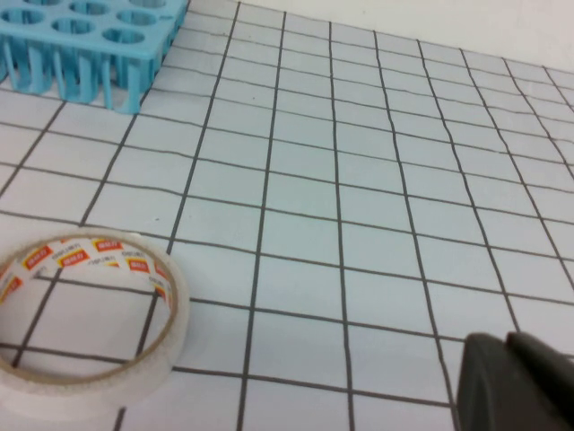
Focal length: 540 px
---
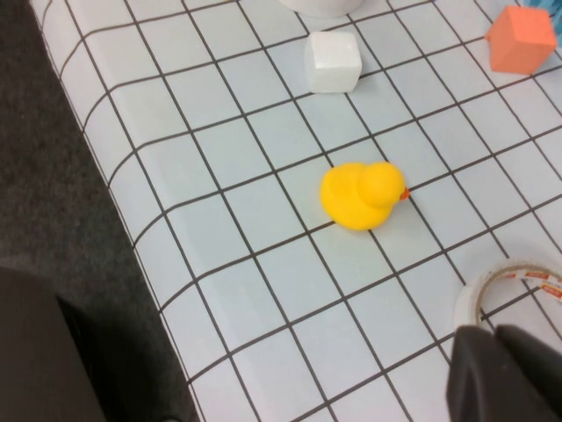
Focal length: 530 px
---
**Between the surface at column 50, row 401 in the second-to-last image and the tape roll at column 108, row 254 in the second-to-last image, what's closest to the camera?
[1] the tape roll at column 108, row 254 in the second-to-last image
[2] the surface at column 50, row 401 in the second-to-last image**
[2] the surface at column 50, row 401 in the second-to-last image

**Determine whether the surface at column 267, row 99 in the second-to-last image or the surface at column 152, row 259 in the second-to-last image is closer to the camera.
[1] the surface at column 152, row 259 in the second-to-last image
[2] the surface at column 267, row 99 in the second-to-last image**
[1] the surface at column 152, row 259 in the second-to-last image

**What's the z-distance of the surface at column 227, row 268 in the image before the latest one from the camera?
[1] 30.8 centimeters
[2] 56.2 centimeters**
[1] 30.8 centimeters

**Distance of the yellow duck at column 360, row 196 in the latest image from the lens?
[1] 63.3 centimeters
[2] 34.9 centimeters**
[2] 34.9 centimeters

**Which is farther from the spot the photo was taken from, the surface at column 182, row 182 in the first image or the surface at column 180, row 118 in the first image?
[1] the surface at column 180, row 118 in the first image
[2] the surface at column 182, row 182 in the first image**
[1] the surface at column 180, row 118 in the first image

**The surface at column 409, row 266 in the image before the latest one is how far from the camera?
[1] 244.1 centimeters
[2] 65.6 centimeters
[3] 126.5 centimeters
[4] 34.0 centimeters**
[4] 34.0 centimeters

